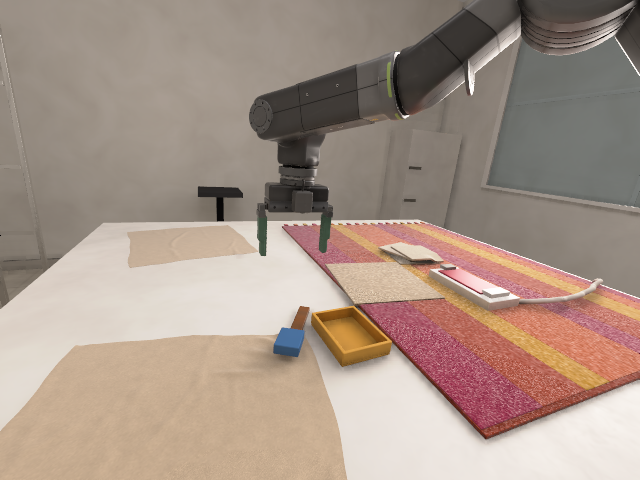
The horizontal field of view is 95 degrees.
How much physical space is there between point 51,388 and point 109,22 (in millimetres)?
2855

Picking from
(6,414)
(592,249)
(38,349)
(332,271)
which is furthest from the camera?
(592,249)

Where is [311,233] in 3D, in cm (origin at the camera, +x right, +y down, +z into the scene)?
(-4.3, -3.3, 149.9)

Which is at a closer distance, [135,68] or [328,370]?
[328,370]

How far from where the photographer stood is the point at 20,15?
2081mm

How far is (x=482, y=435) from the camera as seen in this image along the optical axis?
46.7 centimetres

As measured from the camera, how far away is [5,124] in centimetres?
221.7

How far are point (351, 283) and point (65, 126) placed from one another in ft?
9.025

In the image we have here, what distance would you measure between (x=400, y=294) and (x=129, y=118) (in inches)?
106.53

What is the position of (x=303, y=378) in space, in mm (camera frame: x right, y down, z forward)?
(-31, 262, 557)

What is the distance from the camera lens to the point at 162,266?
0.996 m

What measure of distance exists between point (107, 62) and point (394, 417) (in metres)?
3.077

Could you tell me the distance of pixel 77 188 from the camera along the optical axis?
2490 millimetres

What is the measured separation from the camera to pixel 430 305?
854mm

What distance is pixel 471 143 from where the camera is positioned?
3.209 m

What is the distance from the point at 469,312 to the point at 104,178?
9.645ft

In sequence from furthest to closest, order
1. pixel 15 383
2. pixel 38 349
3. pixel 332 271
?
pixel 332 271
pixel 38 349
pixel 15 383

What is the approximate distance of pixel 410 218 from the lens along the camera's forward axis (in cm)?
336.0

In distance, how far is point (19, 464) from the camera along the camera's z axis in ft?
1.232

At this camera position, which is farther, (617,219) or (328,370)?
(617,219)

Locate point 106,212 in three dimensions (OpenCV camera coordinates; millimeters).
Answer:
(-1897, -244, 2617)

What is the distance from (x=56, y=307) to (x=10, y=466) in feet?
1.453
